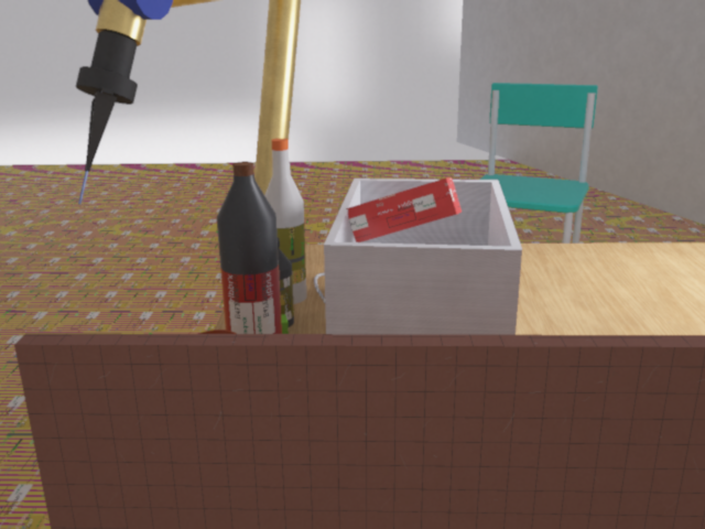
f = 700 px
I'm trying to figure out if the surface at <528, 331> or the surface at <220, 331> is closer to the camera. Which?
surface at <220, 331>
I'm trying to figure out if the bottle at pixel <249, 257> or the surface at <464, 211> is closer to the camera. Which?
bottle at pixel <249, 257>
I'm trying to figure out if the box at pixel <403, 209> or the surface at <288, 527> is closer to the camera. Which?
surface at <288, 527>
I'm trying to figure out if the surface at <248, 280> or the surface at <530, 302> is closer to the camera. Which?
surface at <248, 280>
